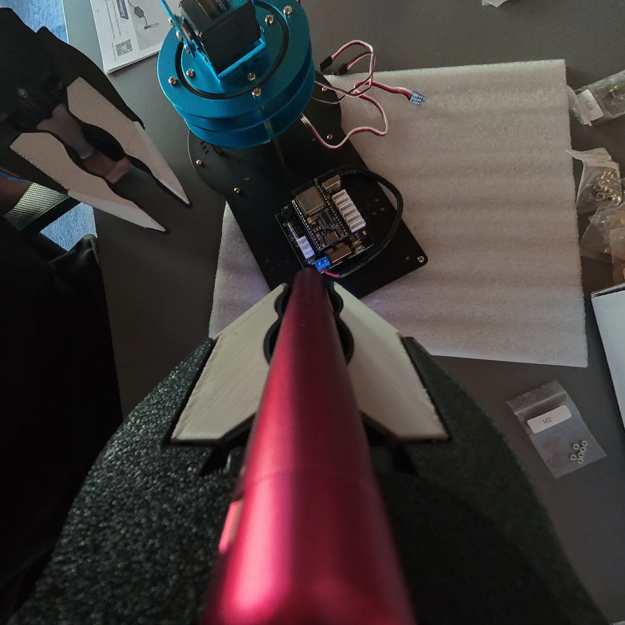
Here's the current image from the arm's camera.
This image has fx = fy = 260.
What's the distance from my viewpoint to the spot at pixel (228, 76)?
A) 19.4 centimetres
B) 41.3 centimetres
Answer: A)
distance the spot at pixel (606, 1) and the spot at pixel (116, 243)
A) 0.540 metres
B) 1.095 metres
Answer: A)
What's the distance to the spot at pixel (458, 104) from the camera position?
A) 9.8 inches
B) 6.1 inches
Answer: A)
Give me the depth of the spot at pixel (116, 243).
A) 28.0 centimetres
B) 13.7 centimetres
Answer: A)
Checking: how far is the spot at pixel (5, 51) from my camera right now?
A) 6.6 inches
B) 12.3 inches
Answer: A)
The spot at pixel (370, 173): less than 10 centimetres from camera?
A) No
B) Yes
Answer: A)
